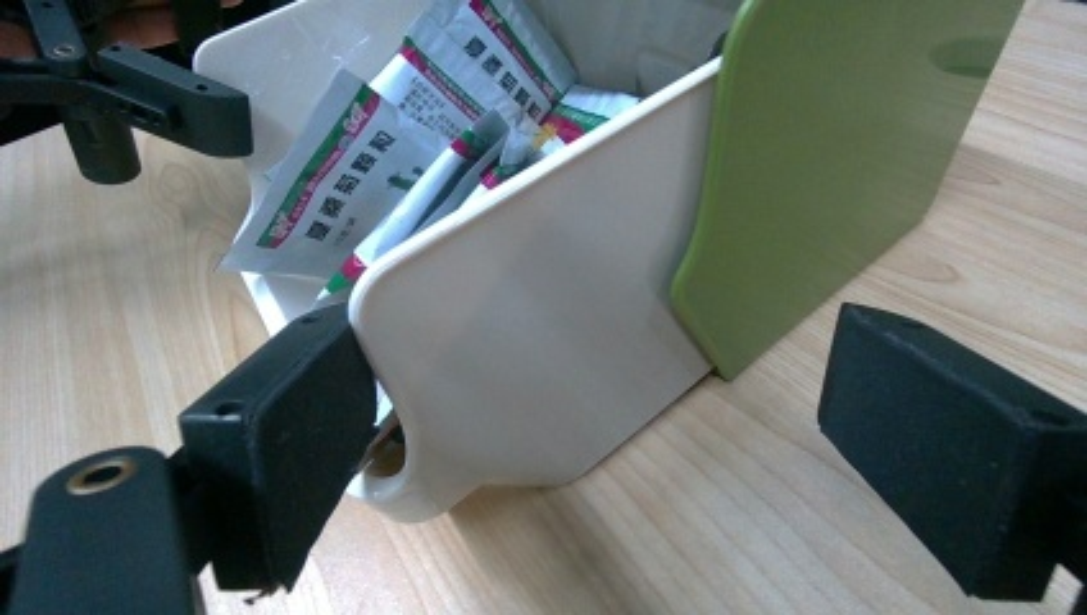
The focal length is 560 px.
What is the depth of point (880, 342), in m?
0.082
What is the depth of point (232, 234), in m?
0.295
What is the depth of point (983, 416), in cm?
6.6
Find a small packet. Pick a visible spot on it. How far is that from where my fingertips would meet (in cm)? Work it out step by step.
Where the fingertips would meet: pixel (586, 339), depth ≈ 11.2 cm
Small packet: pixel (360, 155), depth ≈ 17.7 cm
Ahead = object depth - fingertip depth = 17.7 - 11.2 = 6.5 cm
Right of the fingertips ≈ -6.7 cm
Down from the fingertips ≈ -5.5 cm
Distance = √(ahead² + right² + down²) = √(6.5² + (-6.7)² + (-5.5)²) = 10.8 cm
